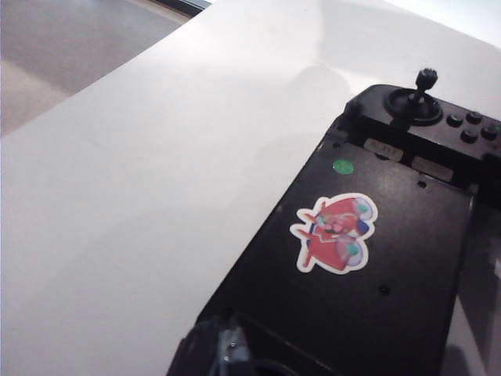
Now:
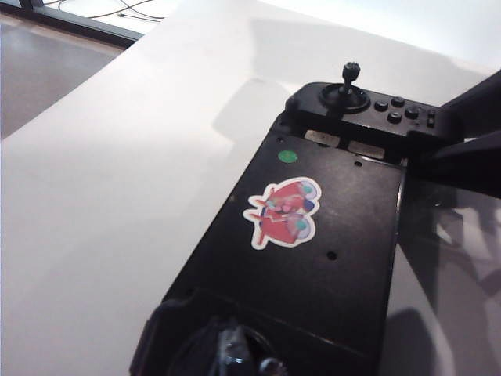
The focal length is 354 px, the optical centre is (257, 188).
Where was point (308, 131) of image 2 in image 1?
[368, 140]
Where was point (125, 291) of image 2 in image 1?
[159, 289]
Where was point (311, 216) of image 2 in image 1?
[365, 241]
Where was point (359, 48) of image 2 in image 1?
[431, 45]
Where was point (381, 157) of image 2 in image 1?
[448, 179]
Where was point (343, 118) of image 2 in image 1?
[409, 130]
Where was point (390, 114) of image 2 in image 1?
[464, 132]
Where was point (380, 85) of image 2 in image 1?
[450, 91]
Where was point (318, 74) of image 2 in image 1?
[383, 69]
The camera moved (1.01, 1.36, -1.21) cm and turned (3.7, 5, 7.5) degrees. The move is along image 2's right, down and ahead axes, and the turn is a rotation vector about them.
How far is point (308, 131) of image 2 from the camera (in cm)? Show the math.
Match in image 1: (368, 140)
Lens distortion: small
With the camera's turn undone = (368, 140) rotated by (-3.7, -5, -7.5) degrees = (329, 152)
Disparity in x = 329 - 308 = 21 px
Pixels from centre = 329 - 257 = 72 px
Depth = (focal length * move right - pixels from centre * move ahead) / disparity = (354 * 1.01 - 72 * (-1.21)) / 21 = (357.54 - (-87.12)) / 21 = 444.66 / 21 = 21.2 cm
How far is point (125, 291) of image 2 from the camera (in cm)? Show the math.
Match in image 1: (159, 289)
Lens distortion: small
With the camera's turn undone = (159, 289) rotated by (-3.7, -5, -7.5) degrees = (139, 332)
Disparity in y = 332 - 291 = 41 px
Pixels from centre = 332 - 188 = 144 px
Depth = (focal length * move down - pixels from centre * move ahead) / disparity = (354 * 1.36 - 144 * (-1.21)) / 41 = (481.44 - (-174.24)) / 41 = 655.68 / 41 = 16.0 cm
